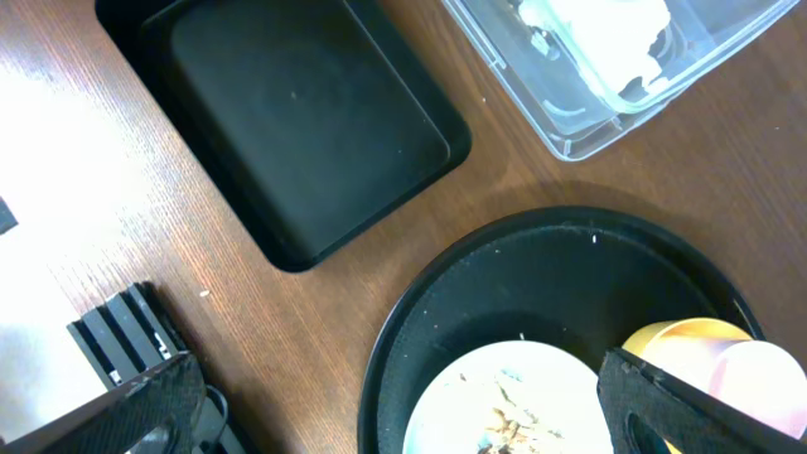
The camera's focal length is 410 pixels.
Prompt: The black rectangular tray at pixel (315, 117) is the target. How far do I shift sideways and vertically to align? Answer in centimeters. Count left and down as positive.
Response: (7.8, -0.2)

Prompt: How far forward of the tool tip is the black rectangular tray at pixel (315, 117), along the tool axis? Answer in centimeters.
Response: 29.2

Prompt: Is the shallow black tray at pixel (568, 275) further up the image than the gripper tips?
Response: Yes.

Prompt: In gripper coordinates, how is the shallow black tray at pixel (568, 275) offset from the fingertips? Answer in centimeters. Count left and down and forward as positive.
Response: (-14.6, 12.6, 23.9)

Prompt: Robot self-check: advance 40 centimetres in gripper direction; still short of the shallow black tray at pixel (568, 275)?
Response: No.

